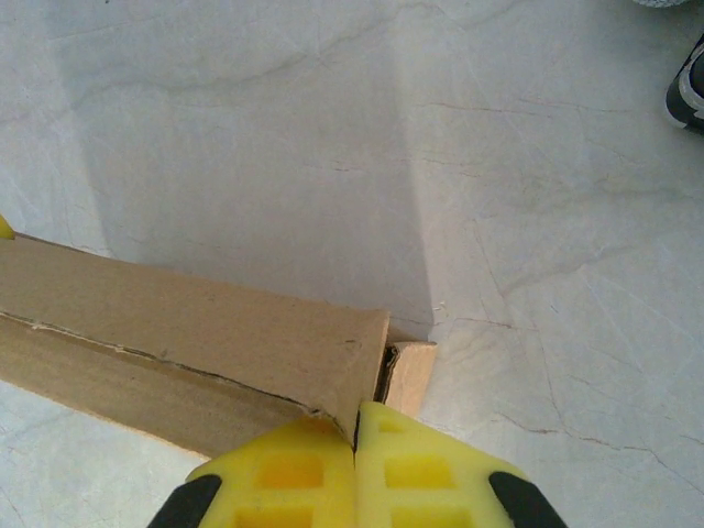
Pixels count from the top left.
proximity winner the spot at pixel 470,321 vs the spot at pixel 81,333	The spot at pixel 81,333
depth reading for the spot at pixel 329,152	10.1 inches
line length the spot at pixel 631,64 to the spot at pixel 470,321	5.9 inches
